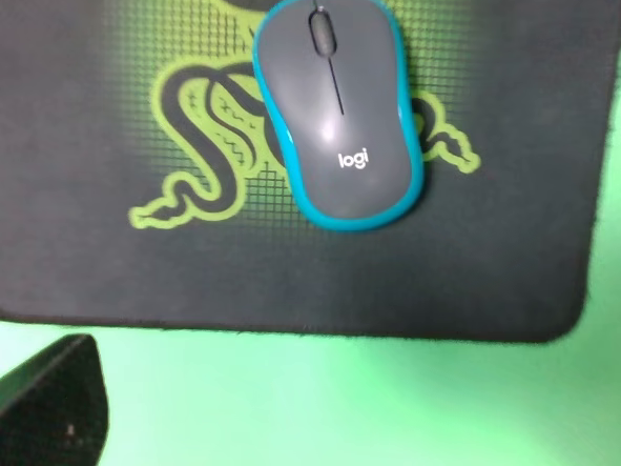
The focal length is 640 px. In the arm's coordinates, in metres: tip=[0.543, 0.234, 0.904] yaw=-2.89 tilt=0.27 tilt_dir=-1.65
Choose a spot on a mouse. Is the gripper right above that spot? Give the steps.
Mouse: pixel (328, 49)
Spot straight below the gripper: (315, 233)
Gap right in the image ≈ 0.004 m
Gap up in the image ≈ 0.074 m
Image right, in the arm's axes = (cos(yaw), sin(yaw)) = (cos(-2.89), sin(-2.89)) = (-0.969, -0.249)
Image up, in the arm's axes = (-sin(yaw), cos(yaw)) = (0.249, -0.969)
Move = gap right × image right + gap up × image up = 0.004 × (-0.969, -0.249) + 0.074 × (0.249, -0.969) = (0.015, -0.073) m
Goal = tip + move = (0.543, 0.234) + (0.015, -0.073) = (0.558, 0.161) m
Distance to move = √(0.015² + (-0.073)²) = 0.075 m
Lined up (within 0.02 m)? 0.075 ≥ 0.02, so no
